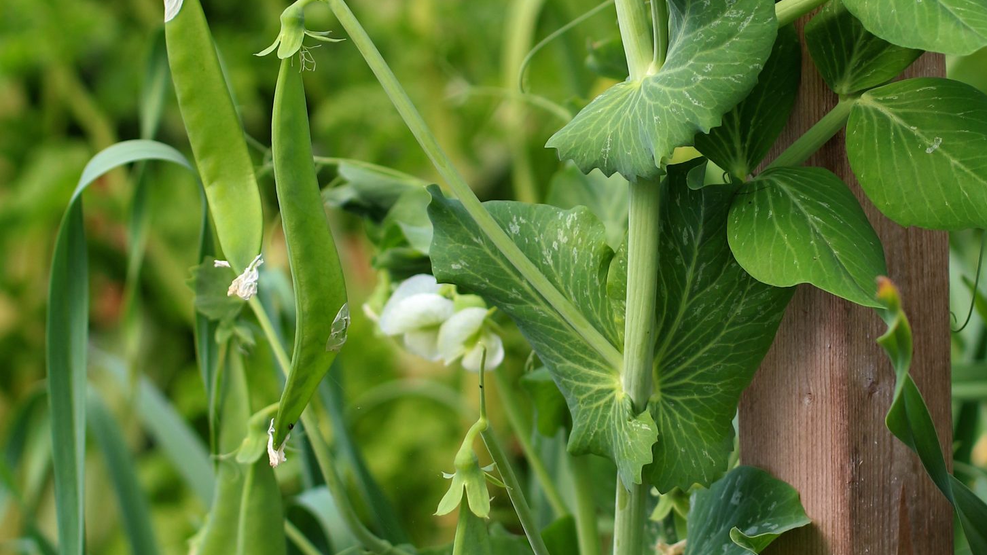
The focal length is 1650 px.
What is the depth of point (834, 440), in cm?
31.1
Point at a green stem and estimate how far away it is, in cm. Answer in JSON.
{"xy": [424, 134], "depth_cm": 28.3}
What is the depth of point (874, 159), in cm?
28.9
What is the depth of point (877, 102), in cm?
29.5
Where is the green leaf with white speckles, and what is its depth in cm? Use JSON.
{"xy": [691, 61], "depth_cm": 27.9}
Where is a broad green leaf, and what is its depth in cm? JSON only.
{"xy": [701, 337], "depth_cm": 30.3}
